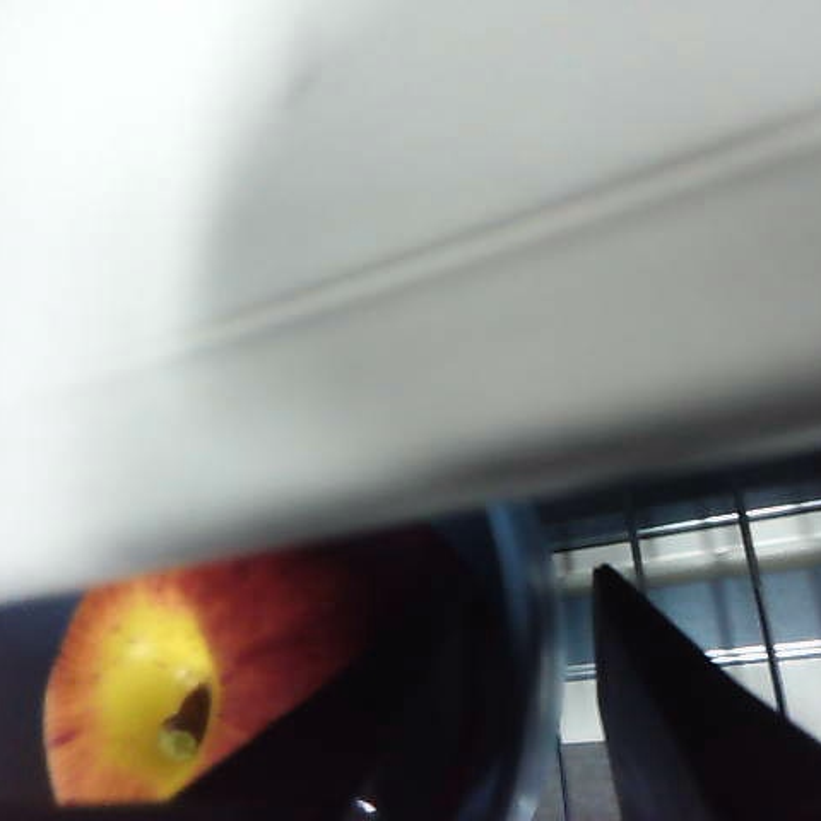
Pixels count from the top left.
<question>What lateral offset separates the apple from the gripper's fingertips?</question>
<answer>5.4 cm left</answer>
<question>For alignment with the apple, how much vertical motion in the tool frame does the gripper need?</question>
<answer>0.8 cm down</answer>
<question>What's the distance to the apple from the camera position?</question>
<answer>around 12.0 cm</answer>
